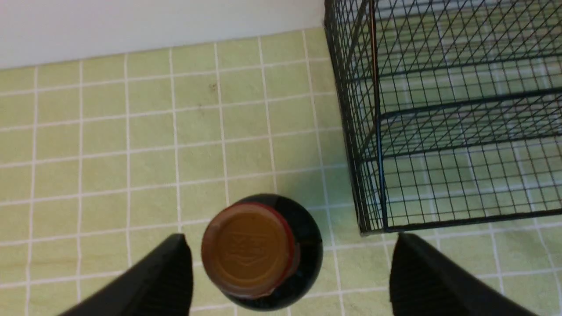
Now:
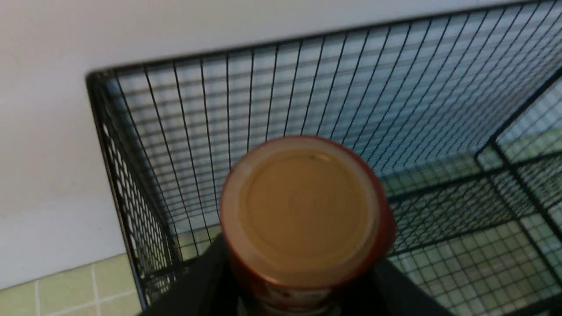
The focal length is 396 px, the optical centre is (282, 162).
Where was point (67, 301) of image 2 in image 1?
[243, 54]
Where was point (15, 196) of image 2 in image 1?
out of view
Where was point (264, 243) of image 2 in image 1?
moved
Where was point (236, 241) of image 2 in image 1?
moved
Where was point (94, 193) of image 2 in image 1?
out of view
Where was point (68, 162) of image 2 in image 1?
out of view
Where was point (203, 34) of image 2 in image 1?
out of view
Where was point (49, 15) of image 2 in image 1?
out of view
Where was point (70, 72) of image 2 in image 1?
out of view
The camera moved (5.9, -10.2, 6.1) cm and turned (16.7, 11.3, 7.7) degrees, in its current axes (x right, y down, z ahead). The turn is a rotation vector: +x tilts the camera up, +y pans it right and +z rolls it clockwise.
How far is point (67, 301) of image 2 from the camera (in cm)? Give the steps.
Same point in image 1: (243, 54)
Lens distortion: small
Corrected for the turn = (243, 54) rotated by (-16.7, -11.3, -7.7) degrees = (157, 182)
Shift in y = 182 - 301 = -119 px
Pixels from centre = 182 - 162 = 20 px
Depth = (focal length × move down - pixels from centre × move ahead) / shift = (396 × (-10.2) - 20 × 6.1) / (-119) = (-4039.2 - 122) / (-119) = -4161.2 / (-119) = 35.0 cm
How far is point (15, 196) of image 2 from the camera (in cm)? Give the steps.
Same point in image 1: out of view, so can't triangulate
Depth by eye ≈ 24.1 cm
